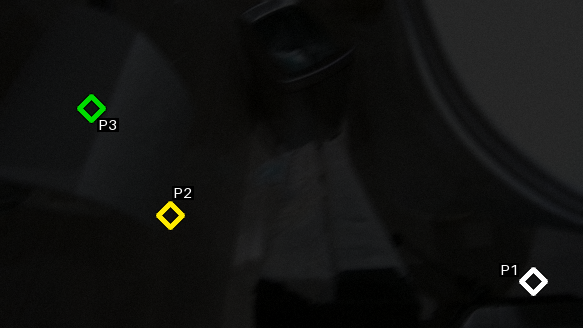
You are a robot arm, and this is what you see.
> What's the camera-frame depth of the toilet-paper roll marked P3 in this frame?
Looking through the camera, the toilet-paper roll marked P3 is about 14.7 cm away.
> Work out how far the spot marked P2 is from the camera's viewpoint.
Relative to the camera, the spot marked P2 sits at a depth of 41.3 cm.
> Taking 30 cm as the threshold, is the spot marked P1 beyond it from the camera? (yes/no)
Yes
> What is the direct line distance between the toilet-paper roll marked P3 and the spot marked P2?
Measured in 3D, the distance from the toilet-paper roll marked P3 to the spot marked P2 is 29.1 cm.
